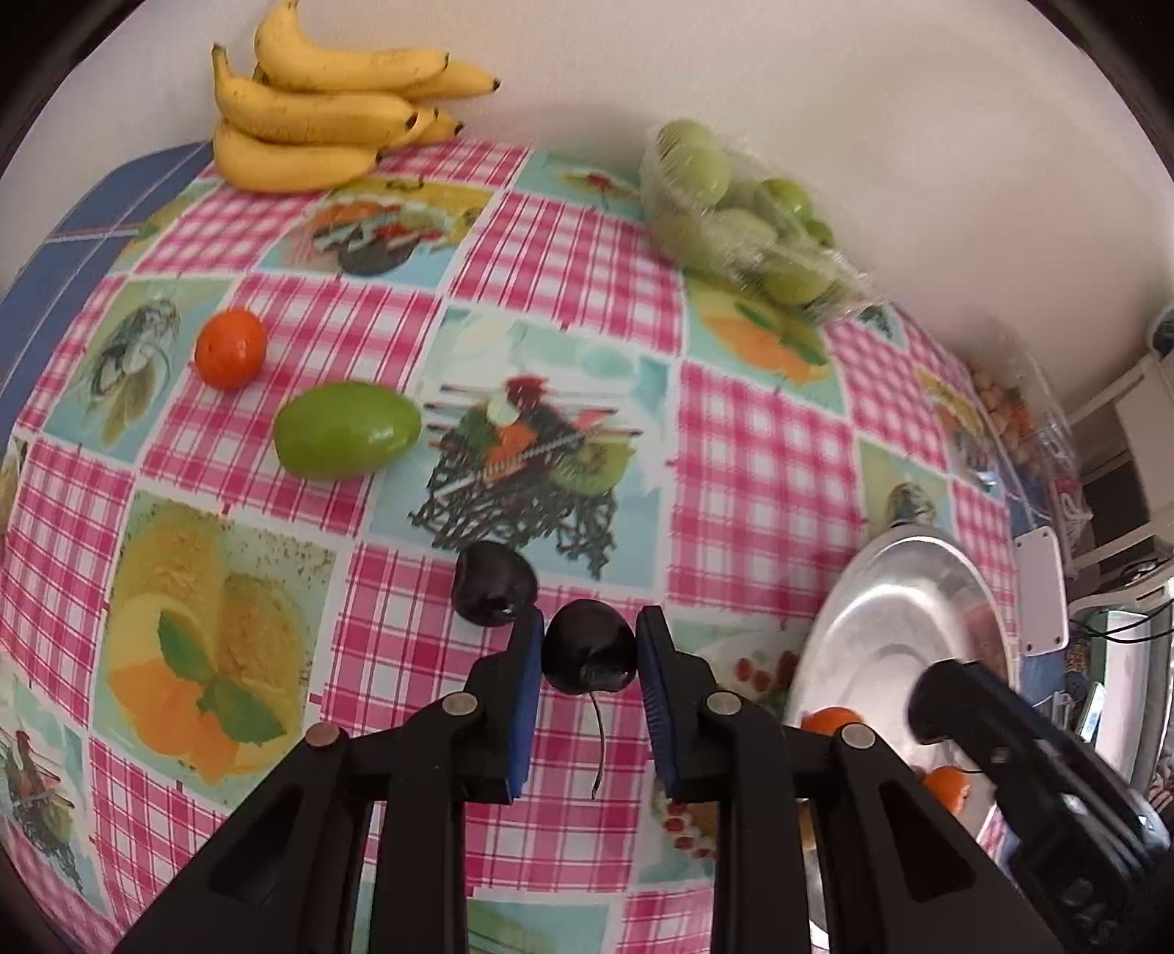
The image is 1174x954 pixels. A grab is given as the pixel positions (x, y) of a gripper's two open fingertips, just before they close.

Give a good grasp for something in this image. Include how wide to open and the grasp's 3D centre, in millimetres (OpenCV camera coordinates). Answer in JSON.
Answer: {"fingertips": [[269, 418], [453, 467]], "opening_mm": 85, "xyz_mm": [-91, -25, 159]}

